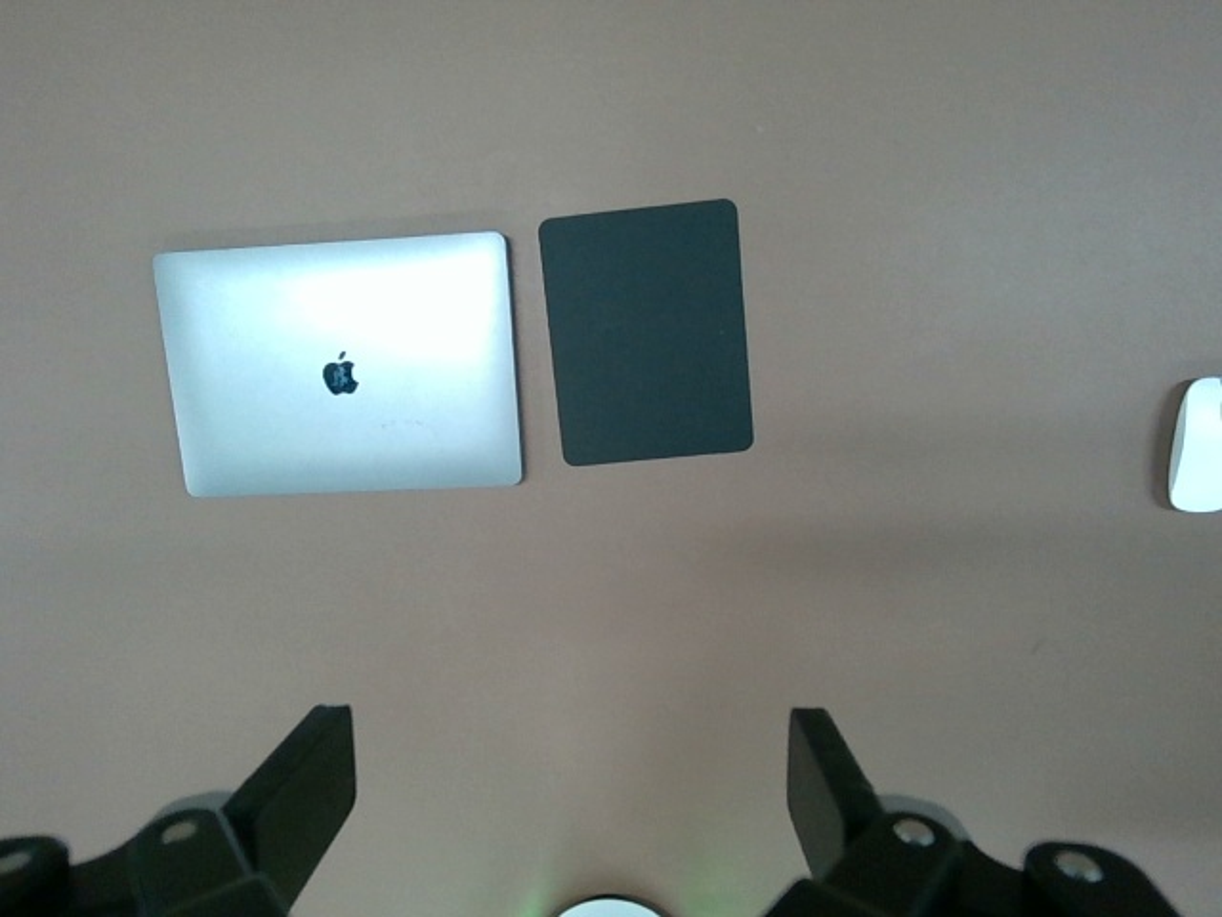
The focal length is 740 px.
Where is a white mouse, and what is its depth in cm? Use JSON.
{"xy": [1194, 482], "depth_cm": 60.5}
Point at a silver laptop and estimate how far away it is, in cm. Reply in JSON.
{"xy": [337, 363], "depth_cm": 63.2}
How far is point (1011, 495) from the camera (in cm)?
63.4
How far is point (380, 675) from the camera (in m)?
0.69
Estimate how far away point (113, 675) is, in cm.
69.6
